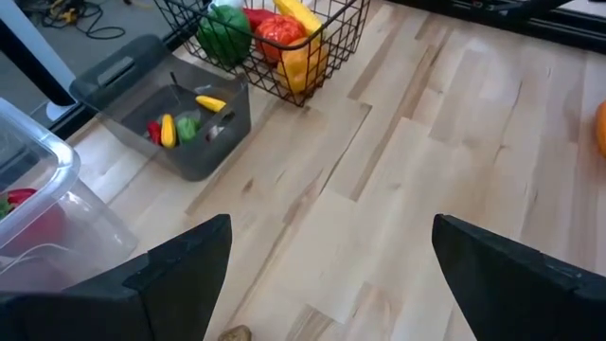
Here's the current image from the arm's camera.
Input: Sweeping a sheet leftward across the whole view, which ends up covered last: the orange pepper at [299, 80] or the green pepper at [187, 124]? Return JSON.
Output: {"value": "the green pepper"}
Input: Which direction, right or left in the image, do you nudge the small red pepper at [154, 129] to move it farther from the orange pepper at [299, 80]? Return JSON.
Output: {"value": "left"}
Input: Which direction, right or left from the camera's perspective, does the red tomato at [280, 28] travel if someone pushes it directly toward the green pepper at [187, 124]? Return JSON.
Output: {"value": "left"}
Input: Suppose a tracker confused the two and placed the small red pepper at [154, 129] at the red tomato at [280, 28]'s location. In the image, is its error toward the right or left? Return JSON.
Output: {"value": "right"}
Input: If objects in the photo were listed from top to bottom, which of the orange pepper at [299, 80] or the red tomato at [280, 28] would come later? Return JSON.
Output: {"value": "the orange pepper"}
